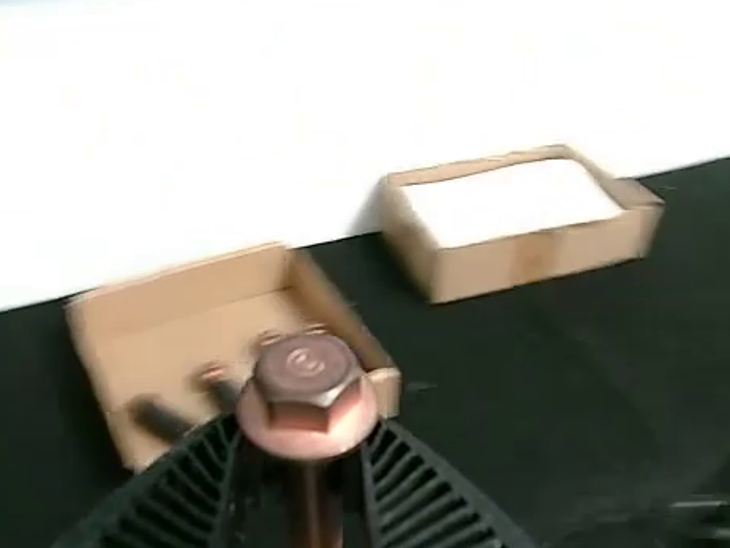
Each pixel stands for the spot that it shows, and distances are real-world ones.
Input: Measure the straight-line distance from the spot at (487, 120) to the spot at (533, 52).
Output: 5.7 centimeters
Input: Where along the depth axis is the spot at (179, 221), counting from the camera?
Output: About 50.6 centimeters.
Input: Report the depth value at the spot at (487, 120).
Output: Maybe 55.9 centimeters.
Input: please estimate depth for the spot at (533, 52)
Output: 53.5 centimeters from the camera.
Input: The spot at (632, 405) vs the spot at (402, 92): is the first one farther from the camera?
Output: no
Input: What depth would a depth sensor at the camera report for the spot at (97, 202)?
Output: 47.2 centimeters or so.
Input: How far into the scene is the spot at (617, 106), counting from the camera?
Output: Close to 59.8 centimeters.
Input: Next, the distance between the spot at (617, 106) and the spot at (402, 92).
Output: About 19.7 centimeters apart.
